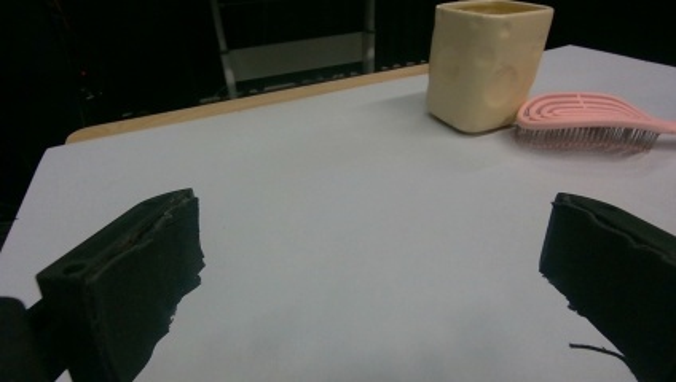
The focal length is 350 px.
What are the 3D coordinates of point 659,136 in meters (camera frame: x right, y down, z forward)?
(0.298, -0.052, 0.319)

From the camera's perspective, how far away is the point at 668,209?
0.816 feet

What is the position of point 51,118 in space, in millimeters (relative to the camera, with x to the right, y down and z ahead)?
(-955, -244, 1145)

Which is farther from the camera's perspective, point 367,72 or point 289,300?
point 367,72

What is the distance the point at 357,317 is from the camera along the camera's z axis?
185mm

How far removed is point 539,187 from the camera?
27.4 centimetres

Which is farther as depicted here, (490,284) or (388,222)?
(388,222)

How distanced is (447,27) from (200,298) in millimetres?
304

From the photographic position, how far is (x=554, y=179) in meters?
0.28

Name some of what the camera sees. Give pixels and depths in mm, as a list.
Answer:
- cream square cup (487,64): 302 mm
- pink hairbrush (585,118): 295 mm

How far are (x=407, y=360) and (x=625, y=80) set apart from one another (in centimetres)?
52.0

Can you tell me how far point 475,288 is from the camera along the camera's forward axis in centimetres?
19.7

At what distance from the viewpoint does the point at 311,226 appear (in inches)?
9.63

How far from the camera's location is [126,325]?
0.06 m

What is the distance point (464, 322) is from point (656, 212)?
0.598ft

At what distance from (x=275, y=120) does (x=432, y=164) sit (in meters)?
0.19

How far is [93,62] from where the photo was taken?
4.912 ft

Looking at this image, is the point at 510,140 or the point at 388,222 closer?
the point at 388,222
